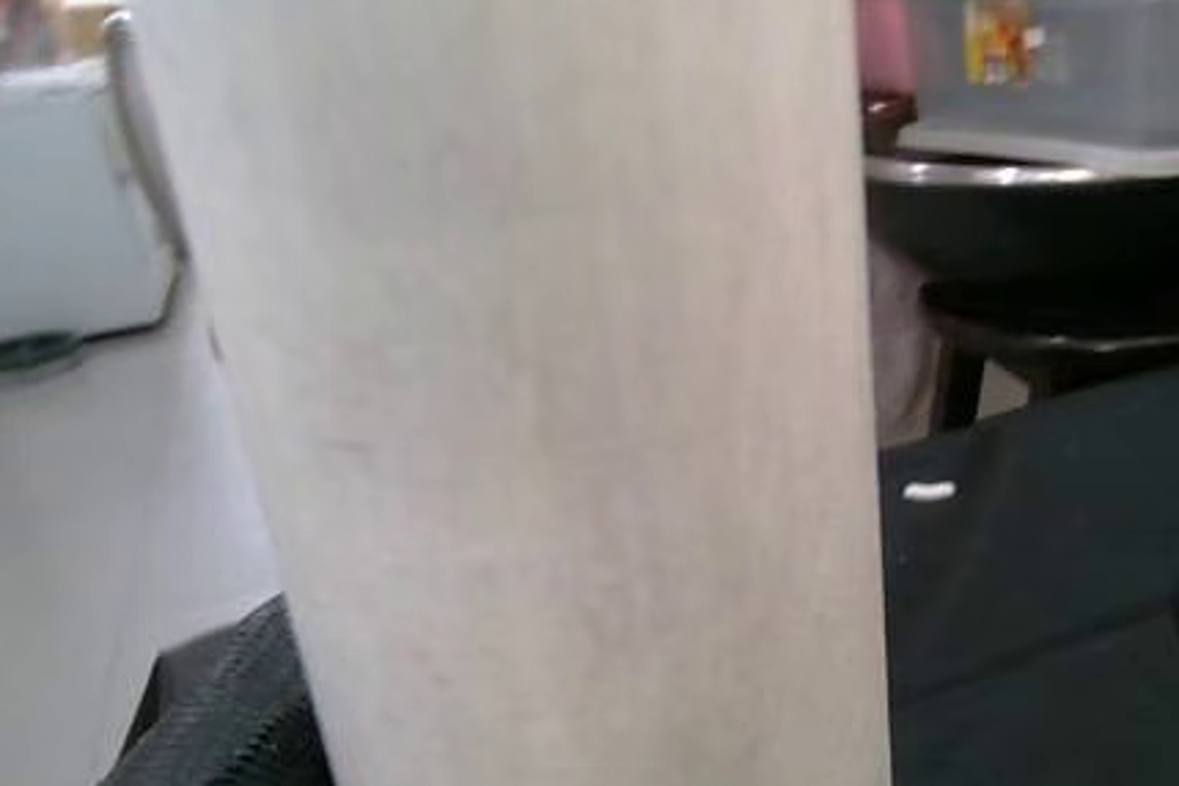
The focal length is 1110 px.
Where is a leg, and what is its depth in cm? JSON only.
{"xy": [553, 432], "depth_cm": 5.1}
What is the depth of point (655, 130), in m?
0.05
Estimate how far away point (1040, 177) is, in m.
0.72
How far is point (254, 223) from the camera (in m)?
0.05
